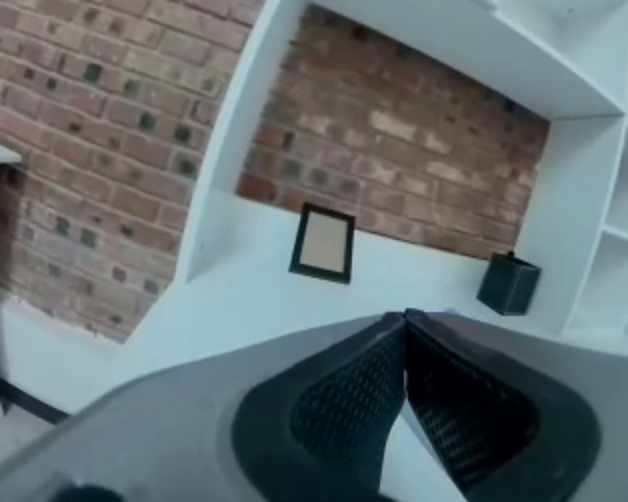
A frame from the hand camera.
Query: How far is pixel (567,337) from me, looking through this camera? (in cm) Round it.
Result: roughly 52cm
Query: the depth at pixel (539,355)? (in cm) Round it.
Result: roughly 7cm
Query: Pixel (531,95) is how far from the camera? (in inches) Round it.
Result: roughly 19in
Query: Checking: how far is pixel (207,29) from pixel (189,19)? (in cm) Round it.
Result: roughly 5cm
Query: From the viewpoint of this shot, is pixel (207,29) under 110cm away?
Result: yes
